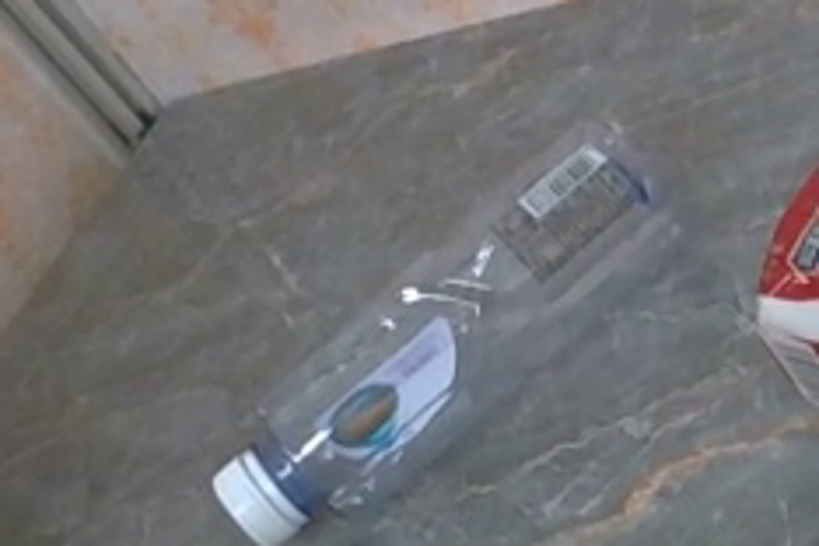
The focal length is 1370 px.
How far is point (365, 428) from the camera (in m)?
0.44
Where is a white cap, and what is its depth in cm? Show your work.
Location: (246, 491)
Opposite edges: (226, 463), (286, 540)
Apparent span = sqrt((286 - 226)**2 + (540 - 463)**2) = 98 px
True span ~ 3.3 cm
Depth = focal length * true span / apparent span = 1370 * 3.3 / 98 = 46.1 cm
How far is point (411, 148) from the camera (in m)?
0.64
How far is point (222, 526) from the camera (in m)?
0.52
